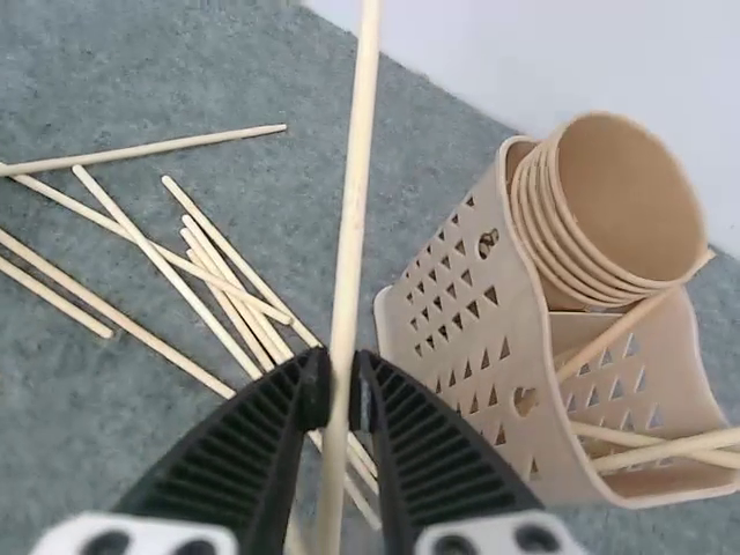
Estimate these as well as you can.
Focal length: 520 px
The cups at column 612, row 209 is how far from the camera?
[a] 0.115 metres [b] 0.236 metres [c] 0.485 metres
b
farther from camera: the surface at column 563, row 42 or the basket at column 486, row 313?
[a] the basket at column 486, row 313 [b] the surface at column 563, row 42
b
Could you work out the distance between the cups at column 612, row 209 and the basket at column 486, row 313?
[a] 0.074 metres [b] 0.154 metres [c] 0.320 metres
a
What's the distance from my viewpoint to the surface at column 155, row 352?
[a] 0.565 metres [b] 1.106 metres [c] 0.289 metres [d] 0.147 metres
c
distance from camera to the surface at column 392, row 201?
[a] 0.406 metres [b] 0.824 metres
a
Depth estimate for the surface at column 690, row 487, please.
[a] 0.022 metres [b] 0.045 metres [c] 0.092 metres [d] 0.190 metres
d
